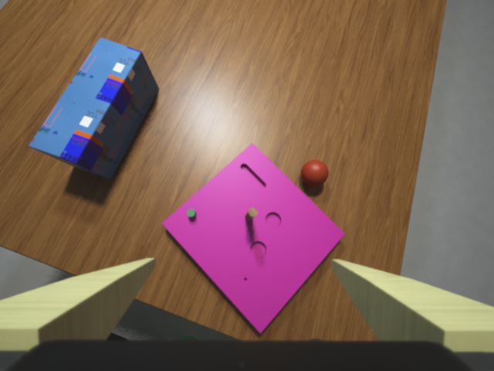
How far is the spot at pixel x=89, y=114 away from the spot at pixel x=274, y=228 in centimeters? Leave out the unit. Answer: 29.2
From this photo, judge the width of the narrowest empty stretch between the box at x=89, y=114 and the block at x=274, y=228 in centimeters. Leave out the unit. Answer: 11.4
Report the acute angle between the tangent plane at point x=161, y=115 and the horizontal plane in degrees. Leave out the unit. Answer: 0
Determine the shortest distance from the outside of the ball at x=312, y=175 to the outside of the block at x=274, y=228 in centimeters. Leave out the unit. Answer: 1.7
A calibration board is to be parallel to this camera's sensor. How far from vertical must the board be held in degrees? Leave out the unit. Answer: 76
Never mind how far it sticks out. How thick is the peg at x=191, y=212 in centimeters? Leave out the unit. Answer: 1.1
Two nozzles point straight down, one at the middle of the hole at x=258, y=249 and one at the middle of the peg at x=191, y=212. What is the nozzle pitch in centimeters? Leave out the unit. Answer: 10.9
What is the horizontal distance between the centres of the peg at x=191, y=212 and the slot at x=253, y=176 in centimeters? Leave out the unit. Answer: 10.8
